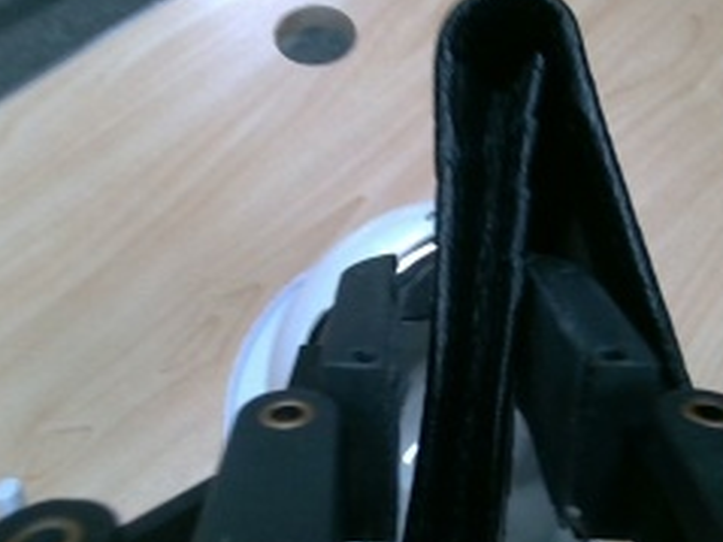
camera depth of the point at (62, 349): 311 millimetres.
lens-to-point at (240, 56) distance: 389 millimetres.
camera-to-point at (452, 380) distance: 86 millimetres.
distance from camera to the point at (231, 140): 363 millimetres.
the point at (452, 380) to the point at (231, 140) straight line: 301 millimetres.
